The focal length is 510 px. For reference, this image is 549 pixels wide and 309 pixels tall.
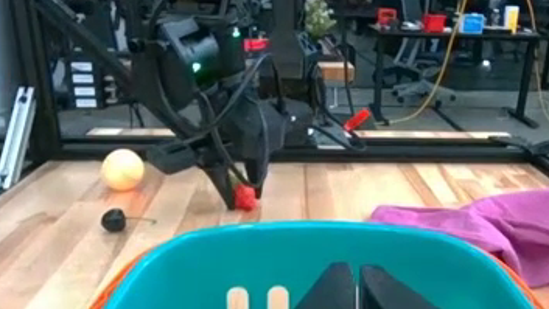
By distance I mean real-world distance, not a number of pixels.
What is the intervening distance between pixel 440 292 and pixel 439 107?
4.19 meters

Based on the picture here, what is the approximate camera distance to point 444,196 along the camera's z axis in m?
0.63

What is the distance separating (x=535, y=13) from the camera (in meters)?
3.97

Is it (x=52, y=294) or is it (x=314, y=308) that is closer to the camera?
(x=314, y=308)

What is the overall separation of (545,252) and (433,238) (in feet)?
0.63

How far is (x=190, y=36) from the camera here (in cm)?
47.4

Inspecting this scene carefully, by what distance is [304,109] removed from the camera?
0.73m

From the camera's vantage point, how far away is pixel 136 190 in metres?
0.66

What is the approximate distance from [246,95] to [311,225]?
0.781 feet

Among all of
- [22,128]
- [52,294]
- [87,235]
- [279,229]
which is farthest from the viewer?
[22,128]

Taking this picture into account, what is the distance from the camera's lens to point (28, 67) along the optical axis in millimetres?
731

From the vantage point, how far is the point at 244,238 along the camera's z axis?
315 millimetres

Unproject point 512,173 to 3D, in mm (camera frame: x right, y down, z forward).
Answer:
(348, 27, 716)

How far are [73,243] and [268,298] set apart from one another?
0.919ft

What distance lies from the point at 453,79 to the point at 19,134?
4226mm

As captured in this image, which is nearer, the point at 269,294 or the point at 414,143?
the point at 269,294

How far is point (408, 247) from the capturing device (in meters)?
0.31

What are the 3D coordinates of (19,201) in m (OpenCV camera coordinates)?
(-0.302, 0.057, 0.629)

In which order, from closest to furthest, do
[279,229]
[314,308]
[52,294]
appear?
[314,308]
[279,229]
[52,294]

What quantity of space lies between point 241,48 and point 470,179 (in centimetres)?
38.2

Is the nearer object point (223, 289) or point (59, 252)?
point (223, 289)

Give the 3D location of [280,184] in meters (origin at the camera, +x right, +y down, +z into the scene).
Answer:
(0.010, 0.040, 0.678)

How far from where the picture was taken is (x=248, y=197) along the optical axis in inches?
23.36
